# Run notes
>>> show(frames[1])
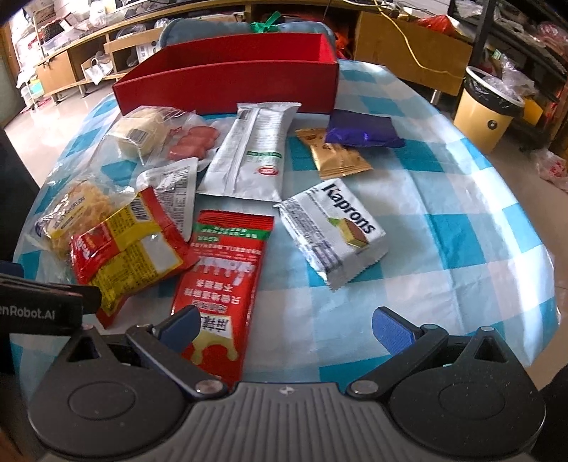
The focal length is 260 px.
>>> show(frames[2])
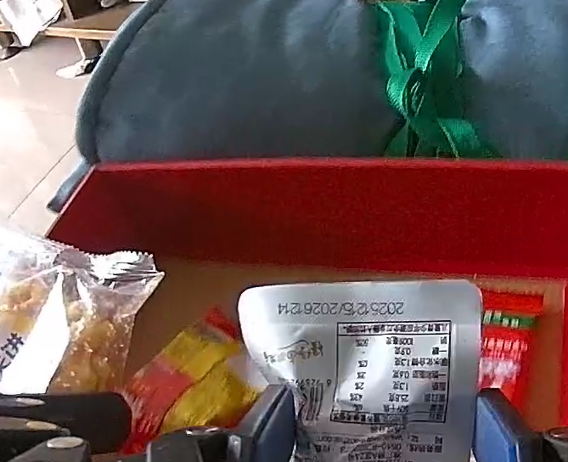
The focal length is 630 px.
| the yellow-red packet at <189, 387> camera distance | 28 centimetres. |
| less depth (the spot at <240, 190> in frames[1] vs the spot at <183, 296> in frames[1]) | The spot at <183, 296> in frames[1]. |
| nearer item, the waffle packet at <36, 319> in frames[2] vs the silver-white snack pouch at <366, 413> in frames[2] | The silver-white snack pouch. |
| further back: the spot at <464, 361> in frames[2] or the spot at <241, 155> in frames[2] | The spot at <241, 155> in frames[2]. |
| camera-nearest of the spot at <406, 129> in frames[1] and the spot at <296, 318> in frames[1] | The spot at <296, 318> in frames[1]. |
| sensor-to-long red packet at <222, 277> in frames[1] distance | 18 centimetres. |
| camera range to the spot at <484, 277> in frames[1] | 18 centimetres. |
